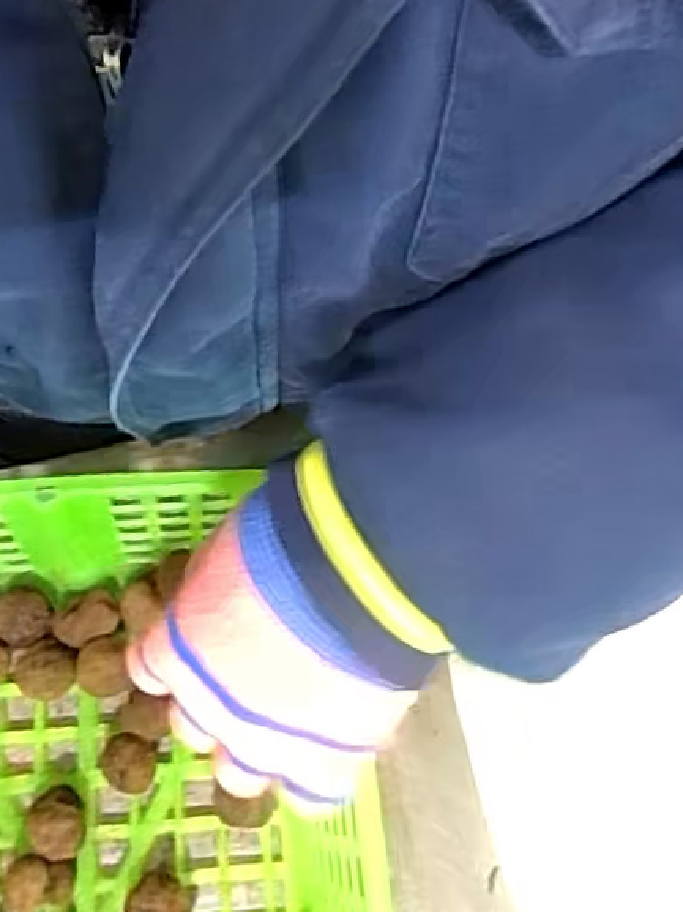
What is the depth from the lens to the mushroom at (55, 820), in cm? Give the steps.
Opposite edges: (56, 785), (56, 863)
True size across the line of sight ≈ 3.2 cm
Size in the image = 863 - 785 = 78 px
Focal length ≈ 890 px
Depth = focal length × true size / size in the image = 890 × 3.2 / 78 = 36.5 cm
